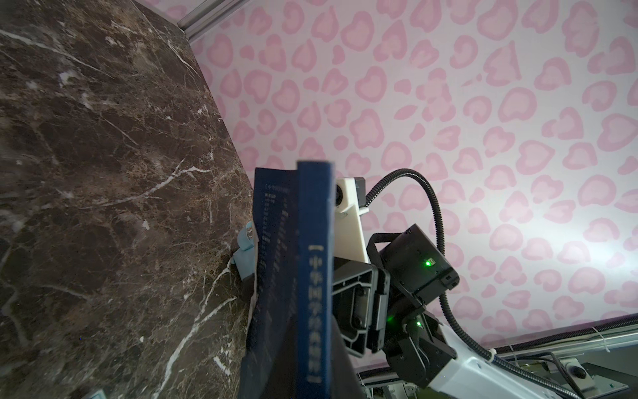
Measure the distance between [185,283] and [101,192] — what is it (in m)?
0.14

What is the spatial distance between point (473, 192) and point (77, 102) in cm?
72.9

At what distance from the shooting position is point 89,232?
8.78 inches

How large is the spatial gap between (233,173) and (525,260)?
742 mm

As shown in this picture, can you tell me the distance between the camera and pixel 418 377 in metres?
0.25

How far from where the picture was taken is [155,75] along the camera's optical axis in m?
0.38

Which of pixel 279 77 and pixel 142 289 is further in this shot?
pixel 279 77

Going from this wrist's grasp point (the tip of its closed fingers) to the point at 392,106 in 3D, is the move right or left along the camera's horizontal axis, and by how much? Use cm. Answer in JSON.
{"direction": "right", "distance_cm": 19.5}

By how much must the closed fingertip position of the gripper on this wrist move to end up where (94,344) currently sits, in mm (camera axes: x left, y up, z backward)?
(194, -71, -105)

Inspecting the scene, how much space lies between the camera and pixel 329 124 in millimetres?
563

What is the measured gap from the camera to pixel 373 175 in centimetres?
57.5

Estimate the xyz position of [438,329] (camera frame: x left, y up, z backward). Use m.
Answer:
(-0.162, -0.154, -0.283)

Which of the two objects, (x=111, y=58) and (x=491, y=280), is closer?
(x=111, y=58)

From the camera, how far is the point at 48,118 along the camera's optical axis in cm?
22.2

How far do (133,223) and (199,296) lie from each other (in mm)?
126

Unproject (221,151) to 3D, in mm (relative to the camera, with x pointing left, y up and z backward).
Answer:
(195, 98, -486)

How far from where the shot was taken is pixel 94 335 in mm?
202

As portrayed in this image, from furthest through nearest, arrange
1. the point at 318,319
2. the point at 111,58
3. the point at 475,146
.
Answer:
the point at 475,146 → the point at 111,58 → the point at 318,319

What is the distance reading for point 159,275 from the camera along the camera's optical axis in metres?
0.27

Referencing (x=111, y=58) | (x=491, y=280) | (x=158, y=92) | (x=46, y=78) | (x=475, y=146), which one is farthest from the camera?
(x=491, y=280)

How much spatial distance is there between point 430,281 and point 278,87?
514 millimetres

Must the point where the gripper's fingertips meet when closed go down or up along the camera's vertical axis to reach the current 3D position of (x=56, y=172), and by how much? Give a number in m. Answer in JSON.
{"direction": "up", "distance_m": 0.075}

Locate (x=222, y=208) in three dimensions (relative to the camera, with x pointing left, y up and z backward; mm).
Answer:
(169, -18, -426)

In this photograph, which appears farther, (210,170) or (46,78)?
(210,170)

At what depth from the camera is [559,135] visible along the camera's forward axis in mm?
487

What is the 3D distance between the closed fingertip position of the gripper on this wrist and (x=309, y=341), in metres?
0.04

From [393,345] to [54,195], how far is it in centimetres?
37.2
